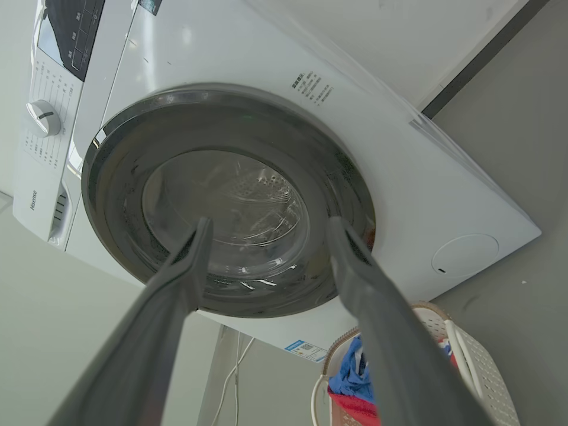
Query: Compared with the surface at (478, 133), is the surface at (136, 64) farther from the camera? True or false?
Result: False
Query: Please tell me the depth of the surface at (432, 161) as seen from the camera. Measure in centimetres. Reply in plain English.
Result: I'd say 43.2 centimetres.
Query: The surface at (184, 165) and the surface at (328, 16): which is further from the camera? Reply in plain English.
Result: The surface at (328, 16).
Query: More than 30 centimetres between the camera and the surface at (61, 183)? True or false?
Result: True
Query: I'd like the distance from the camera to the surface at (423, 242). Measure in centimetres. Reply in plain English.
Result: 52.9 centimetres, roughly.
Query: how far is it the surface at (423, 242) to the surface at (61, 183)
Measure in centimetres. Reply in plain English.
Result: About 65.3 centimetres, straight-line.
